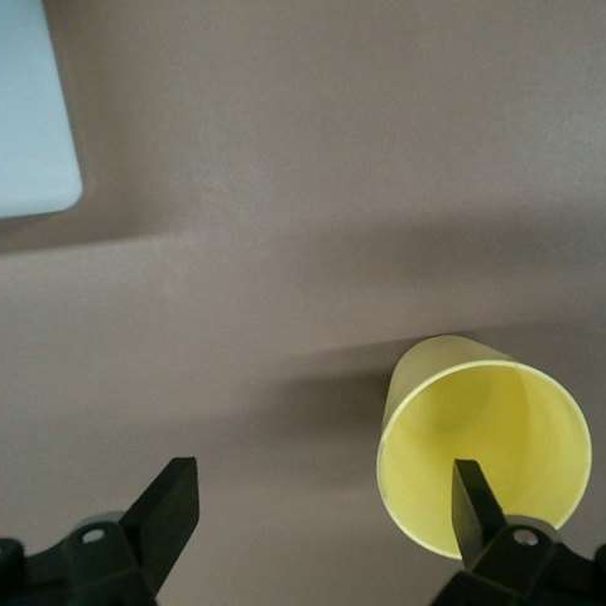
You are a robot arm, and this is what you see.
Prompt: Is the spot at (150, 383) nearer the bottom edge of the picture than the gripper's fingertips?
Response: No.

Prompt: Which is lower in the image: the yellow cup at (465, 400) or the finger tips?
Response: In the image, the finger tips appear lower than the yellow cup at (465, 400).

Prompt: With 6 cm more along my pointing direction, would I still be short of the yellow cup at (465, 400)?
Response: Yes.

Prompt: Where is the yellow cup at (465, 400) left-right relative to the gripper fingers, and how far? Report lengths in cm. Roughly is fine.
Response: 7 cm right to line up with the yellow cup at (465, 400).

